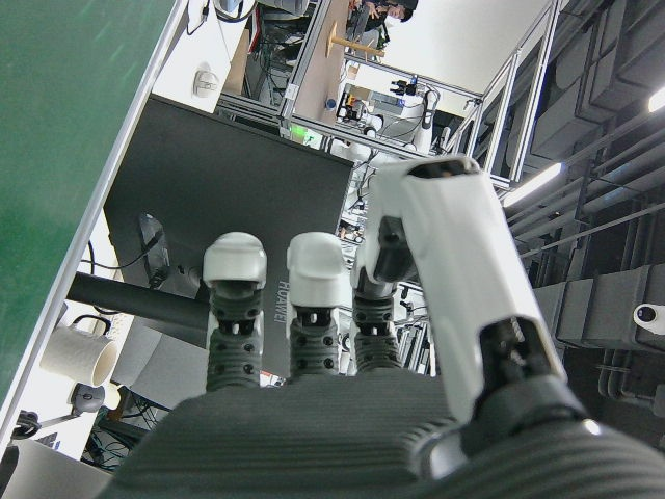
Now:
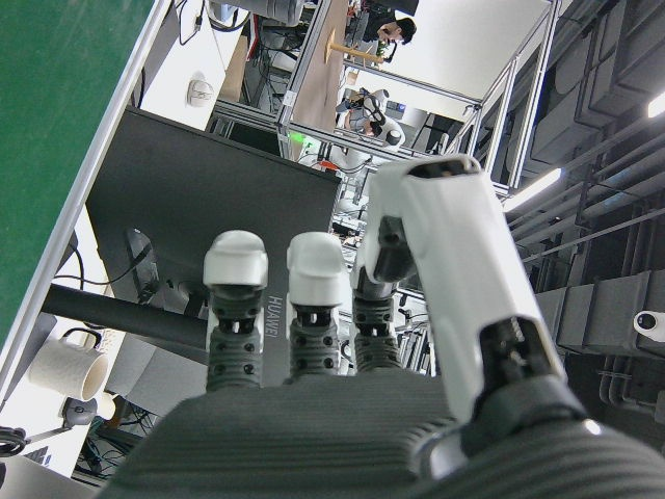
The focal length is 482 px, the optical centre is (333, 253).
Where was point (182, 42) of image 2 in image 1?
[189, 32]
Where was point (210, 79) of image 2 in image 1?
[216, 70]
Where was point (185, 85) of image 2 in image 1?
[191, 76]
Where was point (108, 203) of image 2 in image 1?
[122, 188]
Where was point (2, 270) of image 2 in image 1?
[44, 237]
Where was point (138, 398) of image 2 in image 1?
[143, 387]
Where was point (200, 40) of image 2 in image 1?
[206, 30]
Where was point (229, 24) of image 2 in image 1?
[234, 15]
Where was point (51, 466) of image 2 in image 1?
[61, 450]
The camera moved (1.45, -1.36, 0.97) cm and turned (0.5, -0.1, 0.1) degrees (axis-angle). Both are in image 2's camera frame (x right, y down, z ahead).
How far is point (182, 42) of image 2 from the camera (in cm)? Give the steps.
Match in image 1: (189, 32)
Lens distortion: small
With the camera's turn undone = (189, 32) rotated by (-0.5, 0.1, -0.1) degrees = (190, 37)
Parallax in x = 190 − 182 = 8 px, too small to triangulate
Estimated depth ≈ 96.7 cm
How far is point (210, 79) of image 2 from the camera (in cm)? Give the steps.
Match in image 1: (216, 70)
Lens distortion: small
With the camera's turn undone = (216, 70) rotated by (-0.5, 0.1, -0.1) degrees = (217, 75)
Parallax in x = 217 − 210 = 7 px, too small to triangulate
Estimated depth ≈ 117.5 cm
